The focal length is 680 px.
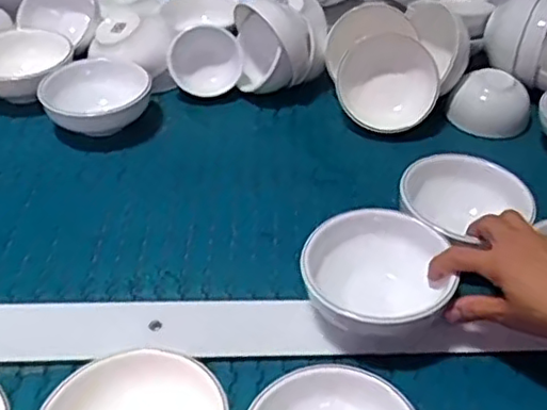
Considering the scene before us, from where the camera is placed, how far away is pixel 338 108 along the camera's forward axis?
756mm

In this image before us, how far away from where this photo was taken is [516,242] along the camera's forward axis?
0.504 m

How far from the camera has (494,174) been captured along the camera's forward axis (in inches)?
24.56

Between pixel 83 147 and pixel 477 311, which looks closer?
pixel 477 311

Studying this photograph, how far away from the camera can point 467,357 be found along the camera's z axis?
0.526 meters

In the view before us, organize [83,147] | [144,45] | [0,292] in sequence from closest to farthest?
[0,292] → [83,147] → [144,45]

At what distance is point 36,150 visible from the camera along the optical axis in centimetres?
72.6

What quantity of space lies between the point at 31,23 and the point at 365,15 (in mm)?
415

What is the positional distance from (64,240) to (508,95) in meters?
0.491

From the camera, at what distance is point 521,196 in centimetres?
61.6

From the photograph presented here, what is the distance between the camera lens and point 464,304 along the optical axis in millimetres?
507

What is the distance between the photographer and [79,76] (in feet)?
2.465

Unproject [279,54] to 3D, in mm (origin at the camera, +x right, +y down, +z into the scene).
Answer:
(7, -168, 748)

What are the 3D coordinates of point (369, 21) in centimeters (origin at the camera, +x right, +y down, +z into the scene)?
(11.4, -21.7, 78.4)

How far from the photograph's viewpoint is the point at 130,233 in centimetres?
63.3

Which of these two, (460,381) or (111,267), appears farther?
(111,267)

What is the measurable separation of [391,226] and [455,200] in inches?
4.05

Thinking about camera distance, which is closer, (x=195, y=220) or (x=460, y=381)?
(x=460, y=381)

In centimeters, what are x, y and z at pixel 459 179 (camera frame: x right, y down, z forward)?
(17.6, -2.4, 63.2)

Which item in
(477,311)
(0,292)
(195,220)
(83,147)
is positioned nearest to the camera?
(477,311)

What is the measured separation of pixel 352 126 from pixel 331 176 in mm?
82

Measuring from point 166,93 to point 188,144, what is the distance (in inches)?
3.69

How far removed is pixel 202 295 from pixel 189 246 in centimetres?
5.9
